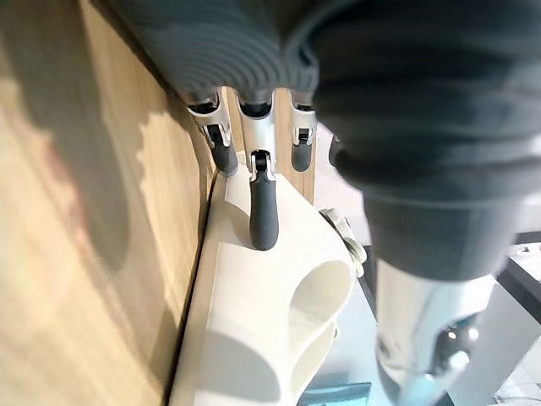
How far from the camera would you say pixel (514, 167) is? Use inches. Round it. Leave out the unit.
2
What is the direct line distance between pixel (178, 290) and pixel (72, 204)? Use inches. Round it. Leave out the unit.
3
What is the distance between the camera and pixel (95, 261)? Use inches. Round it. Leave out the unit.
2
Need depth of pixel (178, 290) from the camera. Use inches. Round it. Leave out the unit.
4
